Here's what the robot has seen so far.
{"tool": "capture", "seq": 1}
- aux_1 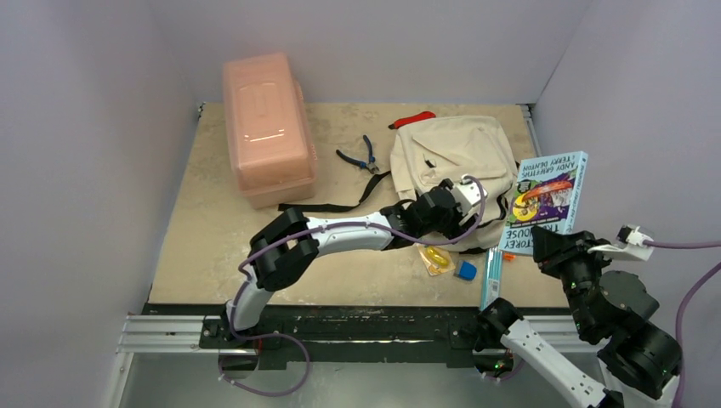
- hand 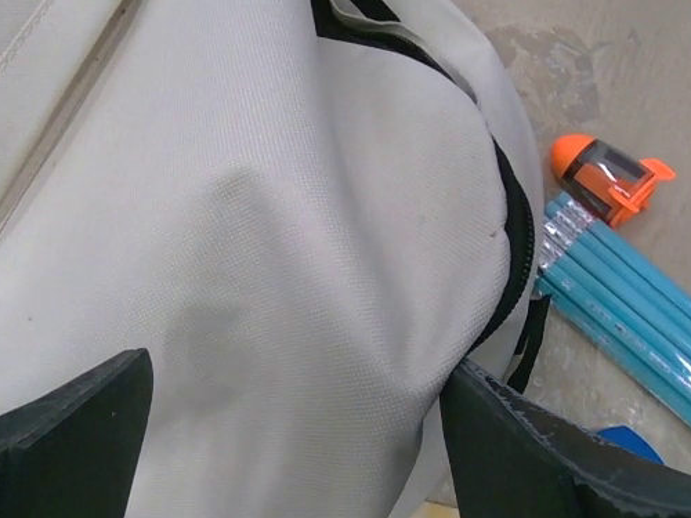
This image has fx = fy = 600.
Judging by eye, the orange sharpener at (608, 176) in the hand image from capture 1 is 10.5 inches from the camera.
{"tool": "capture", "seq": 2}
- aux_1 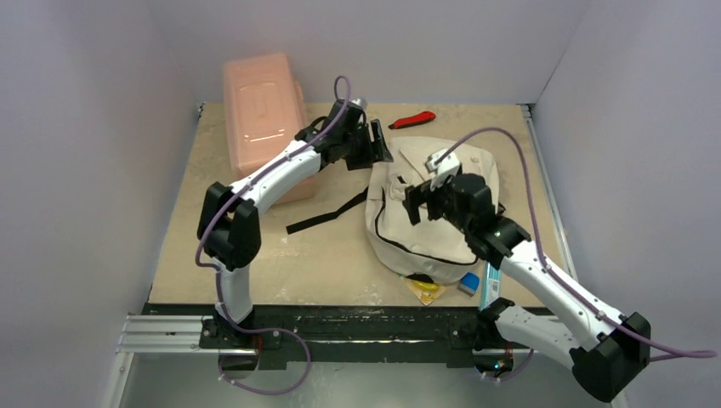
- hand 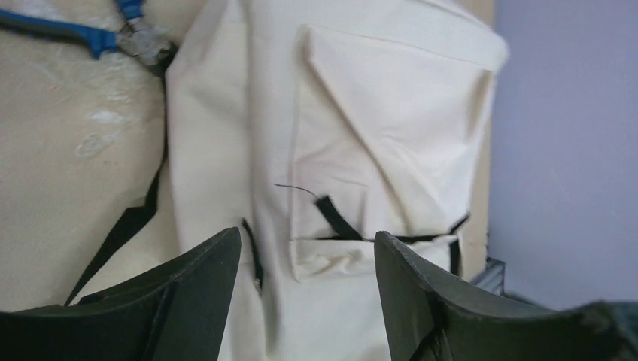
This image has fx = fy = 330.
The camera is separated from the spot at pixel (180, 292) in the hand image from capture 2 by 3.3 inches.
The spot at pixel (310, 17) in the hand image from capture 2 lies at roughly 8.0 inches from the camera.
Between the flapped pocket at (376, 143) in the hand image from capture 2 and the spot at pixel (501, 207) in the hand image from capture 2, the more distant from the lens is the spot at pixel (501, 207) in the hand image from capture 2.
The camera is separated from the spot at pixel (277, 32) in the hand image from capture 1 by 6.7 inches.
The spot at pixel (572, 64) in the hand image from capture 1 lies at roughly 12.3 inches from the camera.
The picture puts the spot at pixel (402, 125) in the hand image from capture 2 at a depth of 9.8 inches.
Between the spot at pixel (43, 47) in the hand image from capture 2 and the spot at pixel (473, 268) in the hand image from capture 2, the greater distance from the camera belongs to the spot at pixel (473, 268) in the hand image from capture 2.
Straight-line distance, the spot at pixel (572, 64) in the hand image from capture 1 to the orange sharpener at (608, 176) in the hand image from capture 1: 3.1 inches.
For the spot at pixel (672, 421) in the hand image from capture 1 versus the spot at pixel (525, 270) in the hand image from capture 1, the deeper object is the spot at pixel (672, 421) in the hand image from capture 1.
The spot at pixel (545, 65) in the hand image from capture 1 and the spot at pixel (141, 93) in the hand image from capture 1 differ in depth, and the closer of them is the spot at pixel (141, 93) in the hand image from capture 1.
